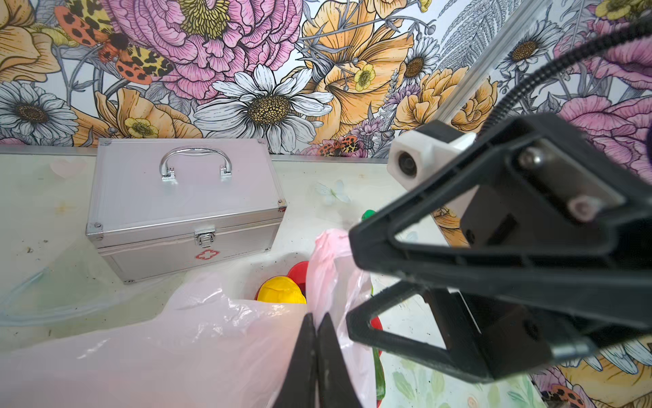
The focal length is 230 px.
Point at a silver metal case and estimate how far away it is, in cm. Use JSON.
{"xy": [183, 198], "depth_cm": 33.4}
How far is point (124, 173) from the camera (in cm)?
32.2
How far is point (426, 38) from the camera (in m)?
0.560
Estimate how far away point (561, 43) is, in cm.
53.9
